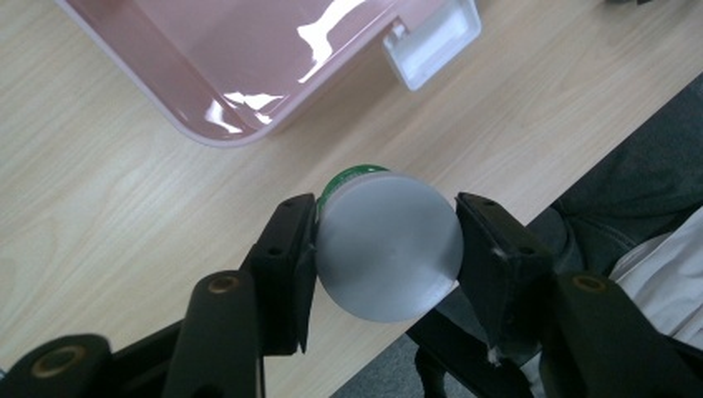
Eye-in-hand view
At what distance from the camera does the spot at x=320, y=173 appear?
0.272 metres.
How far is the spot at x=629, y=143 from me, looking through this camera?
0.381 metres.
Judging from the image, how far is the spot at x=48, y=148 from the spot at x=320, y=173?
0.188 metres.
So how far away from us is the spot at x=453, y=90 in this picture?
0.275 metres.
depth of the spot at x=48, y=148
0.246 metres.
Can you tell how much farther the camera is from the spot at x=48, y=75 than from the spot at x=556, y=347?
0.168 metres.
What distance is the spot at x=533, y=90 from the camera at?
0.285 metres.
